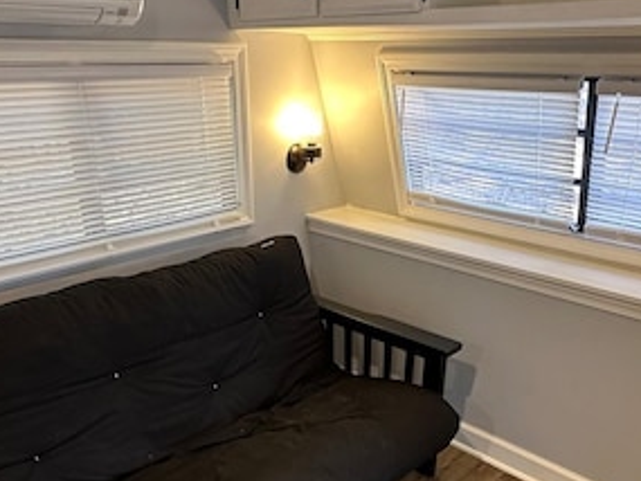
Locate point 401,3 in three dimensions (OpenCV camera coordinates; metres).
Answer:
(0.23, -0.65, 1.87)

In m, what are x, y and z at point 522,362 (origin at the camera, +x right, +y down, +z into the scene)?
(0.78, 0.49, 2.24)

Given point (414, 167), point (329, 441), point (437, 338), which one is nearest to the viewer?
point (329, 441)

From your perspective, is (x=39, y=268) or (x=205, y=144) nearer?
(x=39, y=268)

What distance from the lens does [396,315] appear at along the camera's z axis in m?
2.62

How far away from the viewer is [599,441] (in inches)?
81.5

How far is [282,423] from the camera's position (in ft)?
6.46

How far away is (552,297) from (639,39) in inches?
32.0

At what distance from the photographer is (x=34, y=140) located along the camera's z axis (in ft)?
6.30

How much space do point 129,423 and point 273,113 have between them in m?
1.41

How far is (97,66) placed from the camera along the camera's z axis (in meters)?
2.03

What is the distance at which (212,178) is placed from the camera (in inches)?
95.6

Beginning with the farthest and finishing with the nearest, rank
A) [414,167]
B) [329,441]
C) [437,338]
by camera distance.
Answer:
[414,167] → [437,338] → [329,441]

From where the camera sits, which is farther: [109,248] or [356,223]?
[356,223]

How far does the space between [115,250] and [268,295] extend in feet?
1.90

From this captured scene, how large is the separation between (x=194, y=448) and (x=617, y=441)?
4.92 ft

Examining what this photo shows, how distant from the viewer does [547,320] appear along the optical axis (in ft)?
7.01

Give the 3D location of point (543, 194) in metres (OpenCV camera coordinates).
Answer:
(0.82, -0.14, 2.27)

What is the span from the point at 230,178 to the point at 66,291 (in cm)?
87

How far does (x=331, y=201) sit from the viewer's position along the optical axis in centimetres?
295

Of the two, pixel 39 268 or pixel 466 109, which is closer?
pixel 39 268

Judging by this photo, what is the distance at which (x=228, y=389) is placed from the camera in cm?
206

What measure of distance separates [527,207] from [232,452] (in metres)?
1.44
